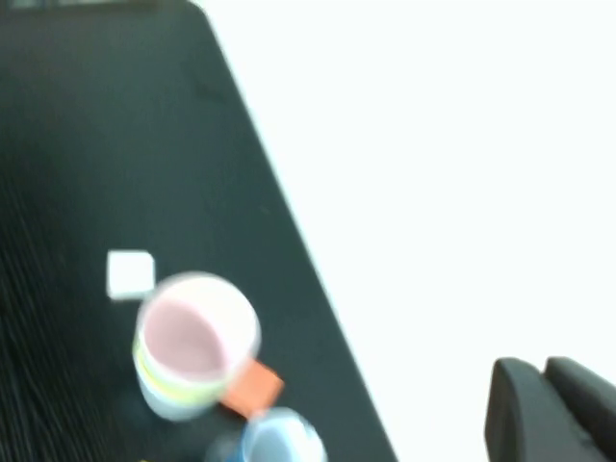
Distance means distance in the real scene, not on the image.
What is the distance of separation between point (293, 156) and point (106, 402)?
330 mm

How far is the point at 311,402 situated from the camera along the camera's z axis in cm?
55.5

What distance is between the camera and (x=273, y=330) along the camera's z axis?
56.9 cm

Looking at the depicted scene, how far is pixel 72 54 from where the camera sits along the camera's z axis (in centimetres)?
61.4

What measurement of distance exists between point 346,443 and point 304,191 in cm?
27.1

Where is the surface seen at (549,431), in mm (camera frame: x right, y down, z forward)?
(36, 28, 86)

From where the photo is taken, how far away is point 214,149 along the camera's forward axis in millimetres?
628

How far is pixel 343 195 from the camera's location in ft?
2.099

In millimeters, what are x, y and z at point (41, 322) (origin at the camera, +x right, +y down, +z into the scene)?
(-219, 72, 498)

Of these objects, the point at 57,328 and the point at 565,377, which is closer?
the point at 565,377

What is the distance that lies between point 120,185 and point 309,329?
23.5cm

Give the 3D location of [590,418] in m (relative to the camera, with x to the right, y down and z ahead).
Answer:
(0.046, 0.029, 0.094)

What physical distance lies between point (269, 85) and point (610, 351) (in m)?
0.450

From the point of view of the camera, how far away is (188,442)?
50.2 centimetres

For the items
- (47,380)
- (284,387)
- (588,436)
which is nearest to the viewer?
(588,436)

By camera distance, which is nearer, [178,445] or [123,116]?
[178,445]

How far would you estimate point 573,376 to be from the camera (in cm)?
10.3

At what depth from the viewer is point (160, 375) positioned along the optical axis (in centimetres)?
43.6

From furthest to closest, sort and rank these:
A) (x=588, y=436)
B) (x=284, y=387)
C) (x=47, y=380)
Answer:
(x=284, y=387) → (x=47, y=380) → (x=588, y=436)

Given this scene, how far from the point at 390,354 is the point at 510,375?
0.501 m

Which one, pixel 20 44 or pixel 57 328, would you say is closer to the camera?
pixel 57 328

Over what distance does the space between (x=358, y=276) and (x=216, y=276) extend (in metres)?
0.154

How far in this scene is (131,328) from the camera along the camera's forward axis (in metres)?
0.522
